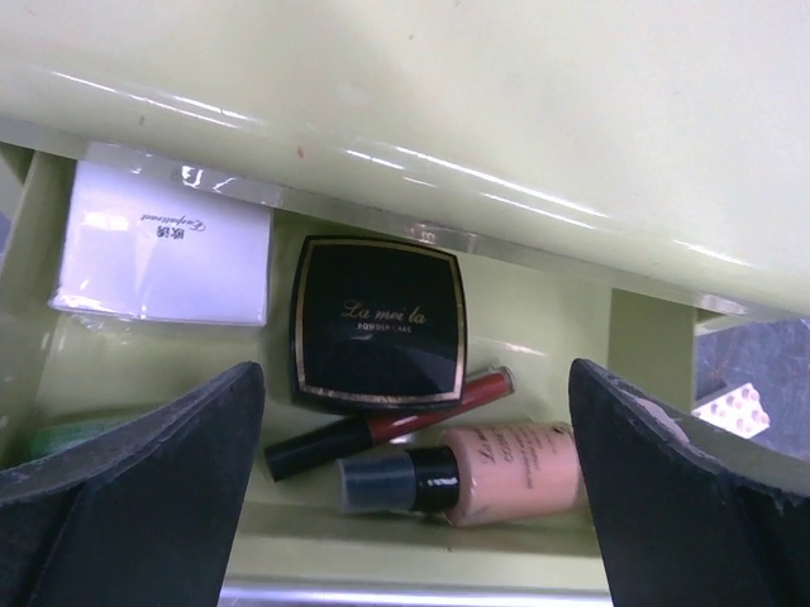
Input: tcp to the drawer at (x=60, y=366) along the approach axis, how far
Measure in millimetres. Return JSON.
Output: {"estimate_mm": 23}
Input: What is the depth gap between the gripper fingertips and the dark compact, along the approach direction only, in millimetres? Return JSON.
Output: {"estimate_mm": 47}
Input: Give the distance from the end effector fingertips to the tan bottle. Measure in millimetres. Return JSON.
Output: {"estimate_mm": 70}
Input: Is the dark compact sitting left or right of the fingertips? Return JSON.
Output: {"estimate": "left"}
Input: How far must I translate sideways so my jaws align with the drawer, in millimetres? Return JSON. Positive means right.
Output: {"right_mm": -122}
